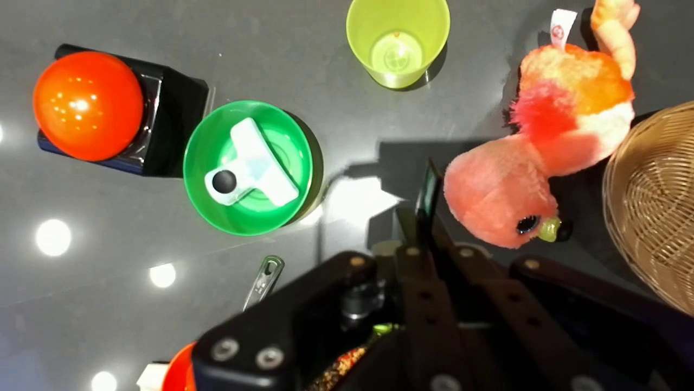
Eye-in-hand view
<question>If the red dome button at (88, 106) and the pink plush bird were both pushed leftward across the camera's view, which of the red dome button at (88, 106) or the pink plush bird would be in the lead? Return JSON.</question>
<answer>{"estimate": "the red dome button"}</answer>
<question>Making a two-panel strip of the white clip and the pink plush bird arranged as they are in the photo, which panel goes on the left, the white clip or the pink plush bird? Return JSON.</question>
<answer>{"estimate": "the white clip"}</answer>
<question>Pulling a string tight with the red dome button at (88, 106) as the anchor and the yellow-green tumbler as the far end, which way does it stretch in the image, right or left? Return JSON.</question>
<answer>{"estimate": "right"}</answer>
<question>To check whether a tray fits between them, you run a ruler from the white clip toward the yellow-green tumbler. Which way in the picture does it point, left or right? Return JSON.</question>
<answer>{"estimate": "right"}</answer>
